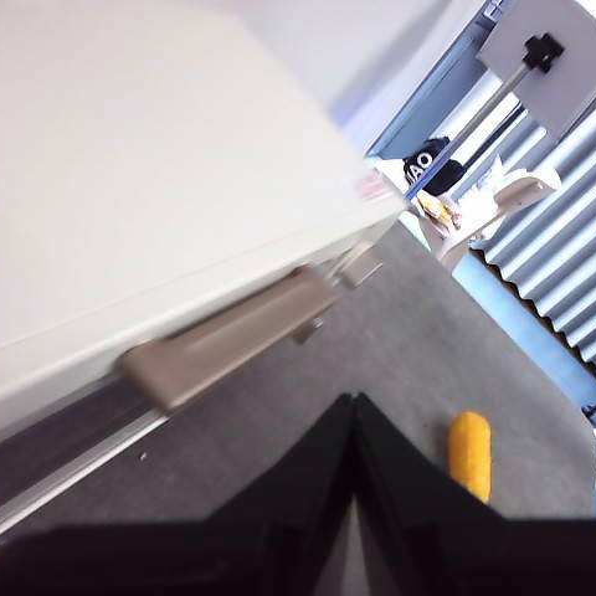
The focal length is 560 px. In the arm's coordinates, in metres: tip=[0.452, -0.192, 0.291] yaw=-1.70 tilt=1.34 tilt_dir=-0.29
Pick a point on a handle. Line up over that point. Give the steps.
Handle: at (231, 342)
Where the gripper would land: (220, 567)
Error right in the picture ≈ -0.011 m
Error up in the picture ≈ 0.094 m
Picture right, in the arm's axes = (cos(yaw), sin(yaw)) = (cos(-1.70), sin(-1.70)) = (-0.129, -0.992)
Picture up, in the arm's axes = (-sin(yaw), cos(yaw)) = (0.992, -0.129)
Move = error right × picture right + error up × picture up = -0.011 × (-0.129, -0.992) + 0.094 × (0.992, -0.129) = (0.095, -0.001) m
Target = tip + move = (0.452, -0.192) + (0.095, -0.001) = (0.547, -0.193) m
Distance to move = √(0.095² + (-0.001)²) = 0.095 m
Lined up before moving (within 0.02 m)? 0.095 ≥ 0.02, so no
